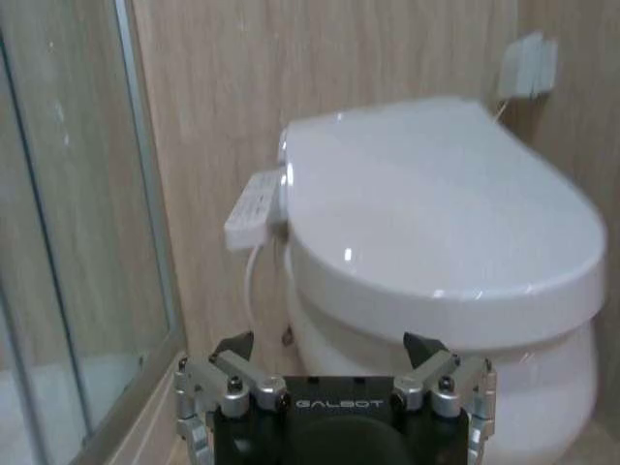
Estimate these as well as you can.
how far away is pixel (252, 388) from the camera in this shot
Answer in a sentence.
In this image, the depth of pixel (252, 388) is roughly 12.5 centimetres.
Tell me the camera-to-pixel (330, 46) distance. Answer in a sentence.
From where the picture was taken, pixel (330, 46) is about 87.7 centimetres away.
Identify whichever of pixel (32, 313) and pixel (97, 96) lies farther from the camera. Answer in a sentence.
Of pixel (32, 313) and pixel (97, 96), the one sitting further away is pixel (97, 96).
